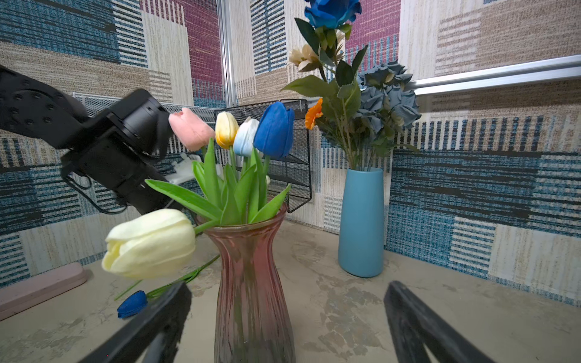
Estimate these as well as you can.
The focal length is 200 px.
Which of the yellow tulip at (227, 125) or the tall blue vase survives longer if the picture is cropped upward from its bottom? the yellow tulip
Suppose the picture is drawn on a screen starting at its bottom row. Which shows up first, the yellow tulip at (227, 125) or the tall blue vase? the tall blue vase
Which would you need a smaller bag to carry, the blue tulip at (273, 138) or the tall blue vase? the blue tulip
Suppose scene points in front of the lens get negative z values. Which object's z is the minimum of the two, the yellow tulip at (227, 125) or the cream tulip at (152, 242)? the yellow tulip
With x counting up from the image's left edge, would assigning the tall blue vase's x to the yellow tulip at (227, 125) by mistake give an x that is too small or too large? too large
If some code reports x(the pink tulip at (192, 130)) > x(the tall blue vase) for this photo, which way across the image, right or left, does its x-axis run? left
